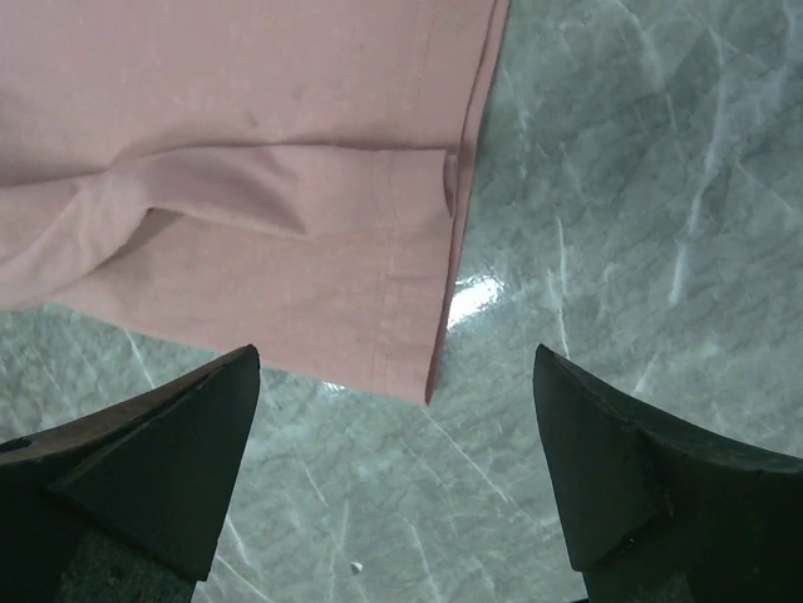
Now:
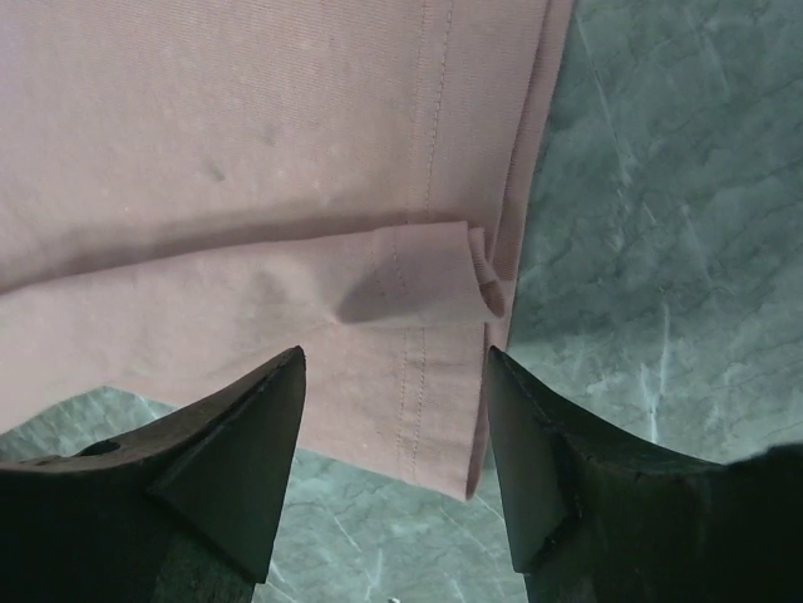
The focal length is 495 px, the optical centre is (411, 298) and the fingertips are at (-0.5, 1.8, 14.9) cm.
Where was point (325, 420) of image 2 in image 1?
[312, 334]
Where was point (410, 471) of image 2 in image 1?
[381, 374]
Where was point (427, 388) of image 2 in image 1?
[402, 299]
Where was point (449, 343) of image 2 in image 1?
[423, 259]
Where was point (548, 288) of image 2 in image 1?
[479, 212]
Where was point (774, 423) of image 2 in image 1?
[642, 312]
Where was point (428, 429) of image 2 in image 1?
[399, 334]
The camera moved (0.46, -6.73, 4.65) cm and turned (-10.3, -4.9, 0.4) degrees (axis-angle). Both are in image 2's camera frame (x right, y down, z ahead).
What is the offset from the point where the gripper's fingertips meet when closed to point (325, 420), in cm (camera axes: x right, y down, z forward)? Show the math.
Same point in image 1: (312, 334)
Lens distortion: small
Without the rotation = (312, 334) rotated by (10.3, 4.9, -0.4) degrees = (355, 245)
Parallax in y = 245 - 420 = -175 px
Pixels from centre = 245 - 298 = -53 px
Depth = (focal length × move down - pixels from centre × move ahead) / parallax = (495 × (-6.73) - (-53) × 4.65) / (-175) = (-3331.35 - (-246.45)) / (-175) = -3084.9 / (-175) = 17.6 cm
Right of the camera = (x - centre x) × depth / focal length = (325 - 411) × 17.6 / 495 = -3.1 cm
Down from the camera = (y - centre y) × depth / focal length = (420 - 298) × 17.6 / 495 = 4.3 cm
Offset = (right, down, depth) - fingertips = (-3.1, 4.3, 17.6) - (-0.5, 1.8, 14.9) = (-2.6, 2.5, 2.7) cm
Between the fingers? no
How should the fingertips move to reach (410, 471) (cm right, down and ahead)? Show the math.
Same point in image 1: (381, 374)
Lens distortion: small
Without the rotation = (381, 374) rotated by (10.3, 4.9, -0.4) degrees = (424, 284)
Parallax in y = 284 - 471 = -187 px
Pixels from centre = 284 - 298 = -14 px
Depth = (focal length × move down - pixels from centre × move ahead) / parallax = (495 × (-6.73) - (-14) × 4.65) / (-187) = (-3331.35 - (-65.1)) / (-187) = -3266.25 / (-187) = 17.5 cm
Right of the camera = (x - centre x) × depth / focal length = (410 - 411) × 17.5 / 495 = 0.0 cm
Down from the camera = (y - centre y) × depth / focal length = (471 - 298) × 17.5 / 495 = 6.1 cm
Offset = (right, down, depth) - fingertips = (0.0, 6.1, 17.5) - (-0.5, 1.8, 14.9) = (0.5, 4.3, 2.6) cm
Between the fingers? no
